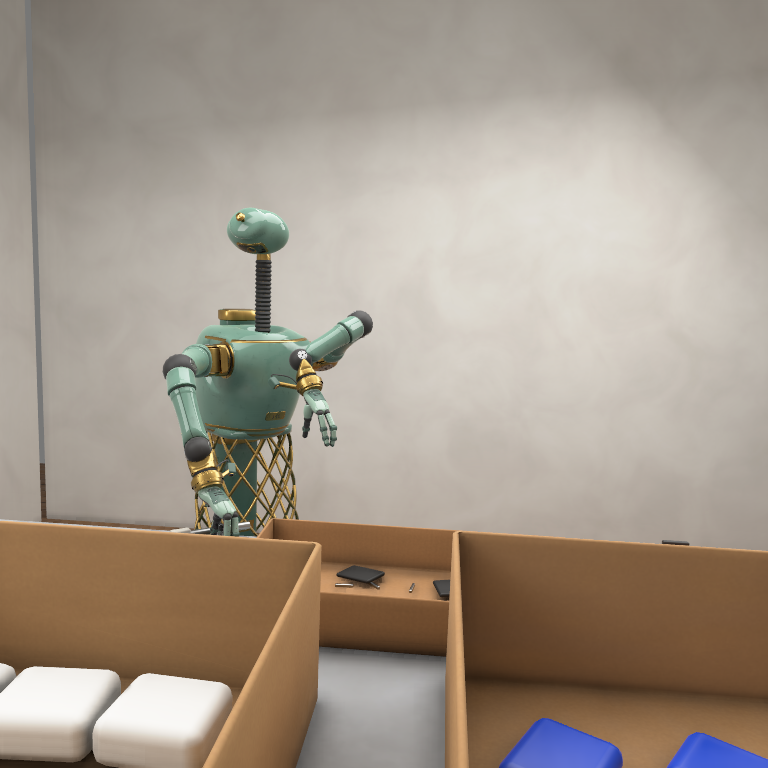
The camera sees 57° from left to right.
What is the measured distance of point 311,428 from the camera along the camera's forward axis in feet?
11.843

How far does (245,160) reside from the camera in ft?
11.335

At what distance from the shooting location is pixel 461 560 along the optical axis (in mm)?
987

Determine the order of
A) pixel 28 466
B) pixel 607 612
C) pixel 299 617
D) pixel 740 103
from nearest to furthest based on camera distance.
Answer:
pixel 299 617, pixel 607 612, pixel 740 103, pixel 28 466

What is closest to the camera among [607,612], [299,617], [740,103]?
[299,617]

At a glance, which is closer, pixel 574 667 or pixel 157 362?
pixel 574 667

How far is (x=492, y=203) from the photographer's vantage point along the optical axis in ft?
11.086

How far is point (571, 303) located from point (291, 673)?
2.920 metres

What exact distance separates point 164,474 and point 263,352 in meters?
2.119

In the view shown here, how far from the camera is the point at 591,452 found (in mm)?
3499

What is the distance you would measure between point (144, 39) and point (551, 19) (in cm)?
193.2

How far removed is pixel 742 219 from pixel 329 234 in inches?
76.42

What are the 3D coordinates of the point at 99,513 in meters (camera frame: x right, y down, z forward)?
(-1.518, 0.691, 3.777)

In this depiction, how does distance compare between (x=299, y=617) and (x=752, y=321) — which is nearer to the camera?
(x=299, y=617)

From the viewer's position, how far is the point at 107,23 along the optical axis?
342.4 centimetres

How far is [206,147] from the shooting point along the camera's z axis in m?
3.463

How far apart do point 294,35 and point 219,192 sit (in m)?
0.817

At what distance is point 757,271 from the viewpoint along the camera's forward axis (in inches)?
130.50

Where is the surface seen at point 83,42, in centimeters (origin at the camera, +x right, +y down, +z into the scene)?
(-146.3, -166.3, 344.7)

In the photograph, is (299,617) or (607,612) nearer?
(299,617)

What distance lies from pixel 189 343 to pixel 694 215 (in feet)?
8.288

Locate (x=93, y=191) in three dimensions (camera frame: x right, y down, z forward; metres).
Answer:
(-1.454, -0.963, 3.543)

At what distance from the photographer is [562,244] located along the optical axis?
3.376 m
